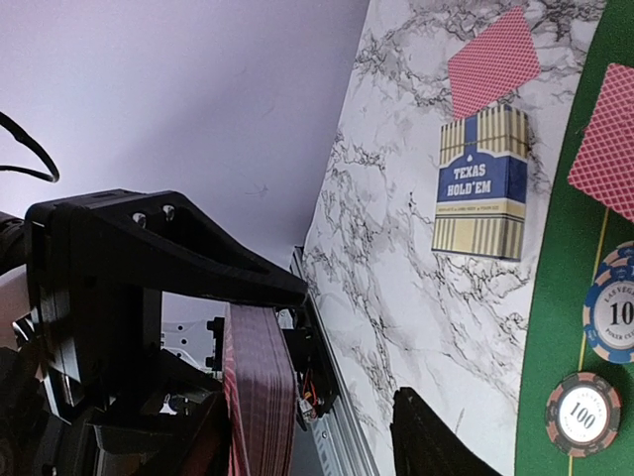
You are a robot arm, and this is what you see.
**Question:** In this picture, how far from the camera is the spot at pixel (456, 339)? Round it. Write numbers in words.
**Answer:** Eight inches

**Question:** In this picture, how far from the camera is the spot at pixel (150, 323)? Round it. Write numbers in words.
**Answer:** Six inches

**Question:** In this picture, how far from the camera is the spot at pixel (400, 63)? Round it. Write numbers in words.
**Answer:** Thirteen inches

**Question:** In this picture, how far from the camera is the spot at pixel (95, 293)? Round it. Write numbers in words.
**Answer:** Four inches

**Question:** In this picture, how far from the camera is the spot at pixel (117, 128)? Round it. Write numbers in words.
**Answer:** Nineteen inches

